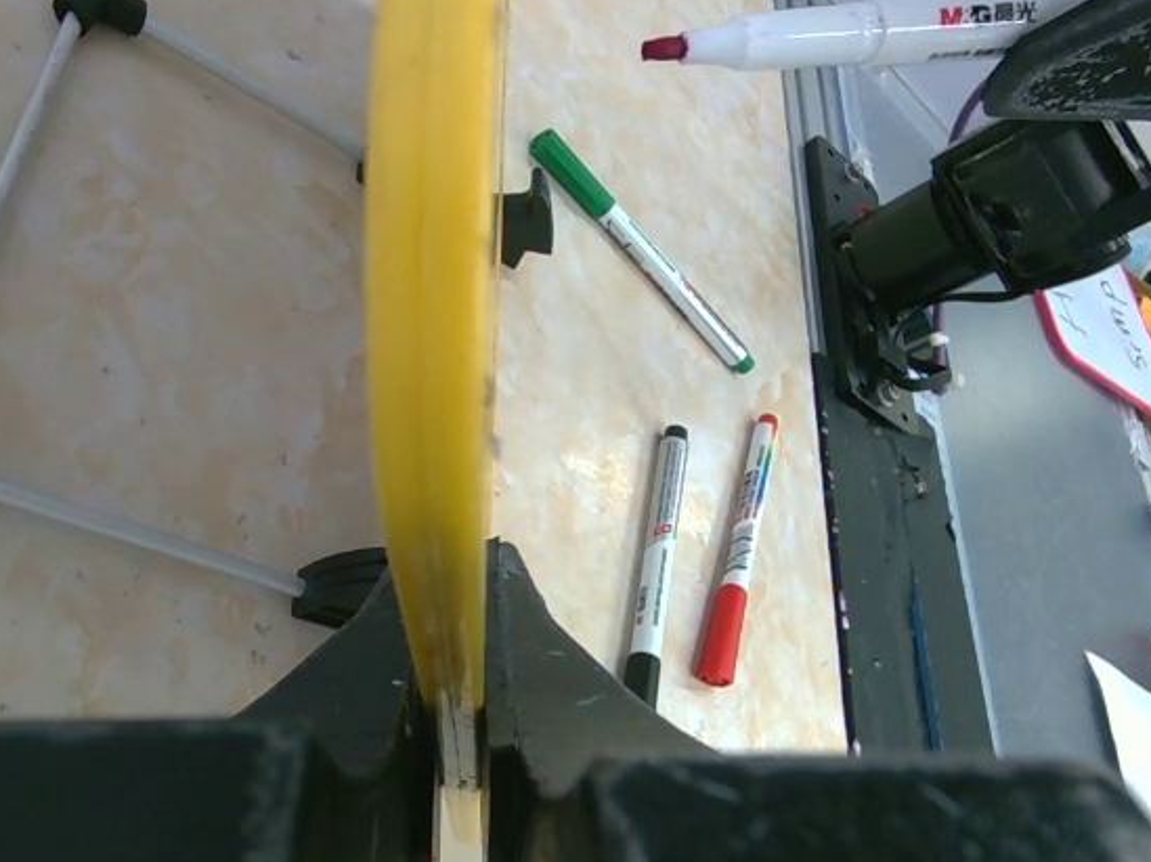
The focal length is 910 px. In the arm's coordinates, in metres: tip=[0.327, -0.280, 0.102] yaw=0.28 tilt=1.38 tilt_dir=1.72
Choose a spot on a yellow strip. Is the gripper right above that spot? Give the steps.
Yellow strip: at (439, 17)
Where the gripper would land: (238, 670)
Gap right in the picture ~ -0.058 m (as if seen from straight overhead; perspective puts the point's pixel right of the landing spot)
Gap up in the picture ~ 0.003 m
Picture right, in the arm's axes = (cos(yaw), sin(yaw)) = (cos(0.28), sin(0.28)) = (0.961, 0.276)
Picture up, in the arm's axes = (-sin(yaw), cos(yaw)) = (-0.276, 0.961)
Move = gap right * picture right + gap up * picture up = -0.058 * (0.961, 0.276) + 0.003 * (-0.276, 0.961) = (-0.057, -0.013) m
Target = tip + move = (0.327, -0.280) + (-0.057, -0.013) = (0.270, -0.293) m
Length of the move = sqrt((-0.057)**2 + (-0.013)**2) = 0.058 m
Lined up (within 0.02 m)? 0.058 >= 0.02, so no
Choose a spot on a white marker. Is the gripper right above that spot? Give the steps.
White marker: at (944, 24)
Where the gripper would land: (238, 670)
Gap right in the picture ~ 0.041 m
Gap up in the picture ~ 0.079 m
Picture right, in the arm's axes = (cos(yaw), sin(yaw)) = (cos(0.28), sin(0.28)) = (0.961, 0.276)
Picture up, in the arm's axes = (-sin(yaw), cos(yaw)) = (-0.276, 0.961)
Move = gap right * picture right + gap up * picture up = 0.041 * (0.961, 0.276) + 0.079 * (-0.276, 0.961) = (0.018, 0.087) m
Target = tip + move = (0.327, -0.280) + (0.018, 0.087) = (0.345, -0.193) m
Length of the move = sqrt(0.018**2 + 0.087**2) = 0.089 m
Lined up (within 0.02 m)? 0.089 >= 0.02, so no
